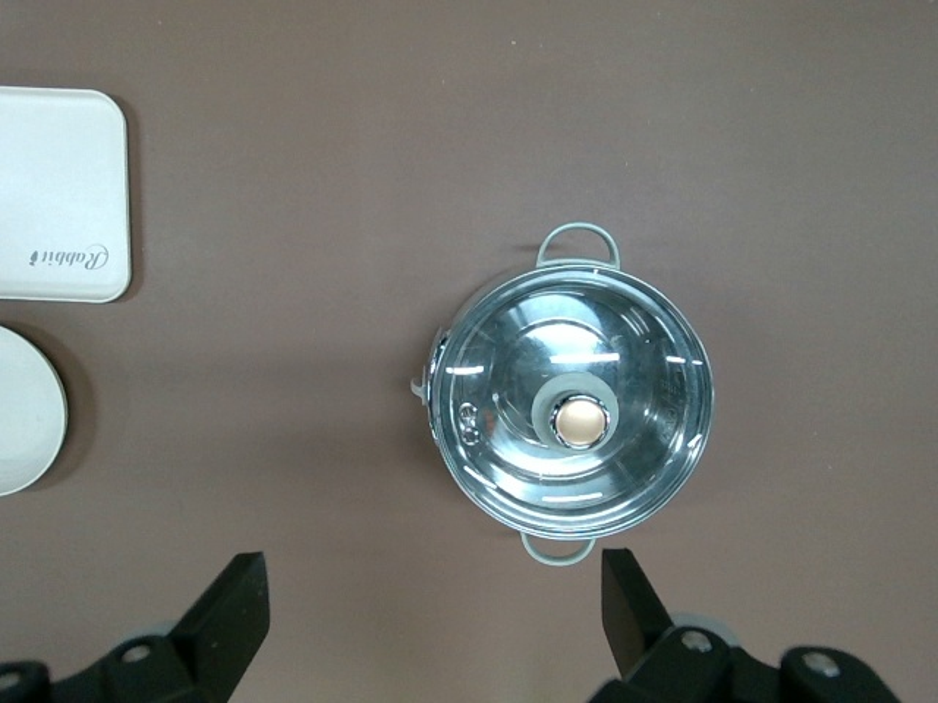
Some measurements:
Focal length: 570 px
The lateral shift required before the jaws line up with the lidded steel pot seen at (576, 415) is 9.3 centimeters to the right.
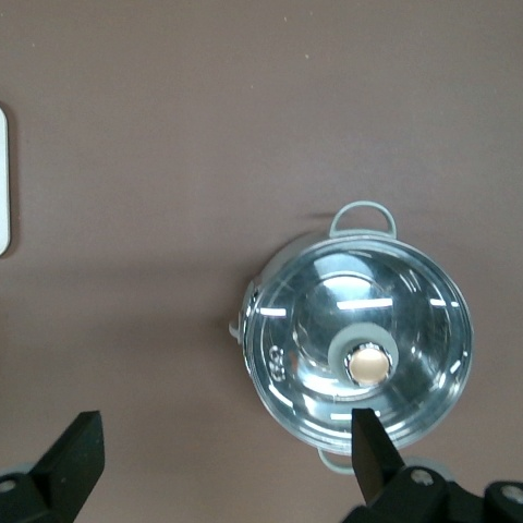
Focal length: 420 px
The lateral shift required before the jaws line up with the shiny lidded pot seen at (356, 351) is 10.9 centimeters to the right.
